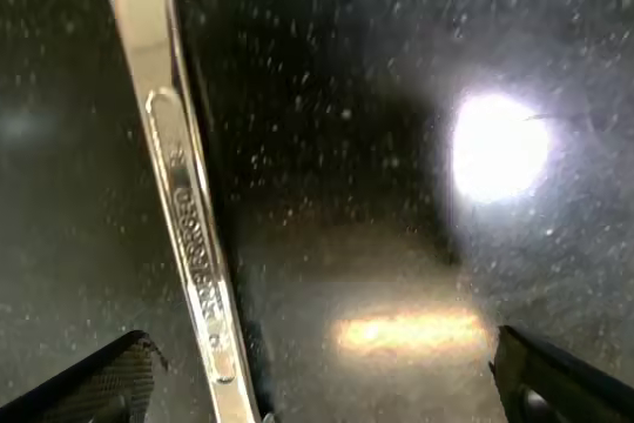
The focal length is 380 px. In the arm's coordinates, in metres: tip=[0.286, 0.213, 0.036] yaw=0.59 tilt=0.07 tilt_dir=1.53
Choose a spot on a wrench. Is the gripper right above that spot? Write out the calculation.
Wrench: pixel (191, 259)
Going straight down, the gripper lands at: (316, 290)
Offset right in the image ≈ -0.038 m
Offset up in the image ≈ 0.012 m
Image right, in the arm's axes = (cos(yaw), sin(yaw)) = (cos(0.59), sin(0.59)) = (0.831, 0.556)
Image up, in the arm's axes = (-sin(yaw), cos(yaw)) = (-0.556, 0.831)
Move = offset right × image right + offset up × image up = -0.038 × (0.831, 0.556) + 0.012 × (-0.556, 0.831) = (-0.038, -0.011) m
Goal = tip + move = (0.286, 0.213) + (-0.038, -0.011) = (0.248, 0.202) m
Distance to move = √((-0.038)² + (-0.011)²) = 0.040 m
Lined up (within 0.02 m)? 0.040 ≥ 0.02, so no
